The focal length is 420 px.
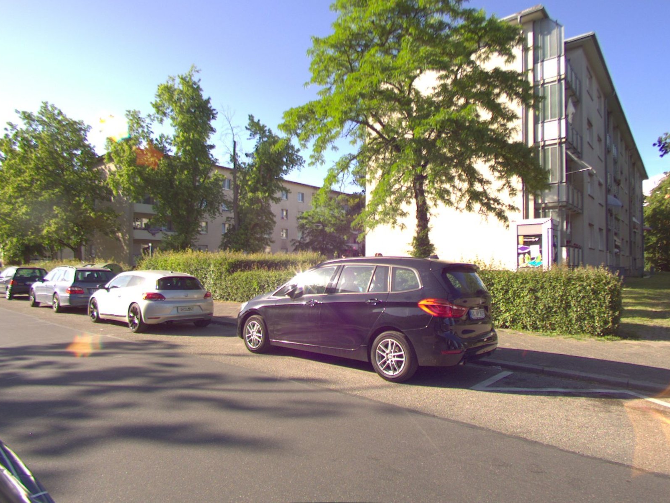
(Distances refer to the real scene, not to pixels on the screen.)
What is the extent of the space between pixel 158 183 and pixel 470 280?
119ft

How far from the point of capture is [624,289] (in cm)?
800

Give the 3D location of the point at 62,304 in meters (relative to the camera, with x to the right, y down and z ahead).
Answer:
(-8.44, 1.60, 12.95)

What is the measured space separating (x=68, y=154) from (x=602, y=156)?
47229mm

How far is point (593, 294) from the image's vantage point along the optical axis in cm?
811

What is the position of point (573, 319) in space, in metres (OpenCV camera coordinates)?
(4.75, 1.31, 8.33)

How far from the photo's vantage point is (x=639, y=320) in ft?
31.4

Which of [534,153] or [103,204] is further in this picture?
[103,204]

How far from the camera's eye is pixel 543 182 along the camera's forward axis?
14352mm

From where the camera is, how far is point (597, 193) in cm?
2320

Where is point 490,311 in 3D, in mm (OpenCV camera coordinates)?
(2105, 794, 5672)

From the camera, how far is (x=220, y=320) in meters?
11.2

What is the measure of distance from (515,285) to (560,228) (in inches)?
113

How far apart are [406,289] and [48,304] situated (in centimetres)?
1353

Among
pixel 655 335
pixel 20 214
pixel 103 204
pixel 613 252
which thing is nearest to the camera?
pixel 655 335

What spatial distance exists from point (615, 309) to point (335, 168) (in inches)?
402

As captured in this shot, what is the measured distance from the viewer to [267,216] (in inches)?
1446

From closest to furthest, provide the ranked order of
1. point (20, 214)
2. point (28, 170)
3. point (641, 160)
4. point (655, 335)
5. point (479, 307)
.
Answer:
point (479, 307) → point (655, 335) → point (28, 170) → point (20, 214) → point (641, 160)

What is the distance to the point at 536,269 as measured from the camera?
9295 millimetres

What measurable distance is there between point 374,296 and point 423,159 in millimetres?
6681

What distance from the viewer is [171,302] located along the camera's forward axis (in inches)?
364

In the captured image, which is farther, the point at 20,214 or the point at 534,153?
the point at 20,214

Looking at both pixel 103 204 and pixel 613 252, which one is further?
pixel 103 204
